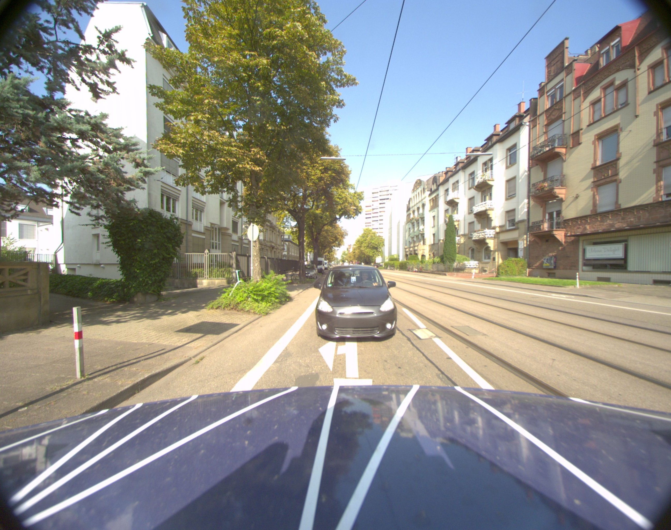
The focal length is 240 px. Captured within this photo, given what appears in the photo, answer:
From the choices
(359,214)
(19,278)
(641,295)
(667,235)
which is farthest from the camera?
(359,214)

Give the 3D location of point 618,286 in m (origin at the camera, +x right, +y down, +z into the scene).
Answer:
(16.91, 1.10, 14.12)

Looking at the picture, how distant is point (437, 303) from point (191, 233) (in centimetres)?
2056

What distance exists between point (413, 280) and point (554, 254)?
12332mm

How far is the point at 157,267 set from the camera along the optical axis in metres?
8.03

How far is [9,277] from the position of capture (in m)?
4.77

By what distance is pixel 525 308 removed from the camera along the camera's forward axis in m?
8.53

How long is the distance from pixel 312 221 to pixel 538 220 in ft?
75.4

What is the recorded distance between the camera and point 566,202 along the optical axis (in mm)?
19718

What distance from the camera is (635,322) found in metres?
6.70

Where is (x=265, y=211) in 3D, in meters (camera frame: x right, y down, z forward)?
(-3.00, -2.38, 9.97)

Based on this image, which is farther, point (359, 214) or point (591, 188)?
point (359, 214)

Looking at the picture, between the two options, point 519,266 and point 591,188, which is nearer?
point 591,188

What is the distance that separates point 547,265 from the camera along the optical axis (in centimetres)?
2118

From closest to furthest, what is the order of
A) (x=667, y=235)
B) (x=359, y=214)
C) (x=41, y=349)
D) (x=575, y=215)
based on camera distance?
(x=41, y=349), (x=667, y=235), (x=575, y=215), (x=359, y=214)

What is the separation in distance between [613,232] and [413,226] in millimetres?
42120

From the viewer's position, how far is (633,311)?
8593 millimetres

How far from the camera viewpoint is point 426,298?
10608 mm

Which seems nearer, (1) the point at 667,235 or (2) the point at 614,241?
(1) the point at 667,235

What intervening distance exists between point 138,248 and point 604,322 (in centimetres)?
1390

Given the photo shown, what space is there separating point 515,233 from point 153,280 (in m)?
30.6

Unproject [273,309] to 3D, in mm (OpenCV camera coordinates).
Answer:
(-2256, 1500, 8374)

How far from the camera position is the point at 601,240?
17338 mm
